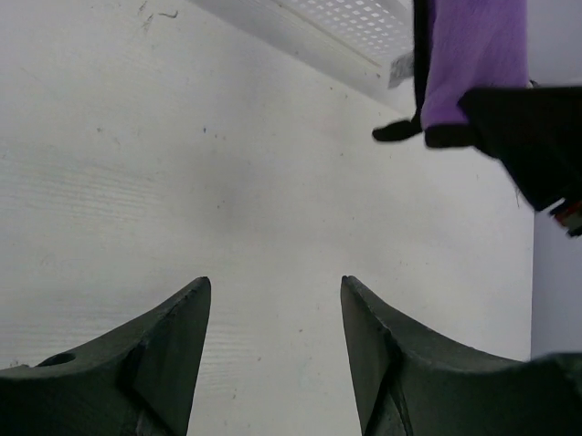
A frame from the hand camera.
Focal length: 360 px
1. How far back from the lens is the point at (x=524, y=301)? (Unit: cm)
Approx. 69.2 centimeters
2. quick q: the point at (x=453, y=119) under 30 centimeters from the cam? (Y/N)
Y
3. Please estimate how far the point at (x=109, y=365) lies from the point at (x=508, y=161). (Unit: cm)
Approx. 19.7 centimeters
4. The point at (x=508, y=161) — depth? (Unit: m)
Approx. 0.183 meters
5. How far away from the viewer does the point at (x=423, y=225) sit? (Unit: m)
Approx. 0.480 meters
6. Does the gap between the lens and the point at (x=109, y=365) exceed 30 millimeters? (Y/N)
Y
